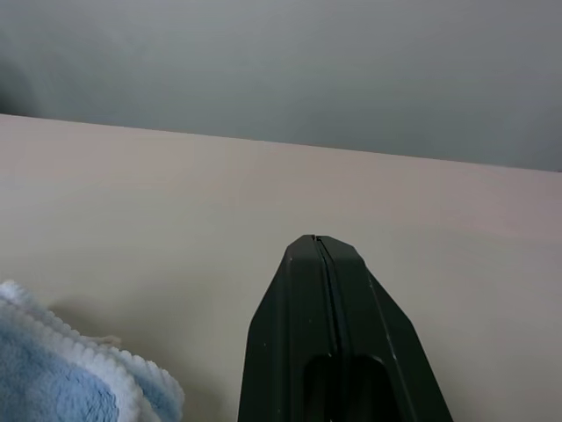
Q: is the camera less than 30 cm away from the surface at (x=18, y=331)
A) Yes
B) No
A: A
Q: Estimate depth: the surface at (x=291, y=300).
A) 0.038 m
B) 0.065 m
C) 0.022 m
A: B
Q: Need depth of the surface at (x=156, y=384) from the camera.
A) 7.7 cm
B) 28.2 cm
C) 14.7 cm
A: C
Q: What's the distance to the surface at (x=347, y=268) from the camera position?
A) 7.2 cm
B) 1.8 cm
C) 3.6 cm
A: A
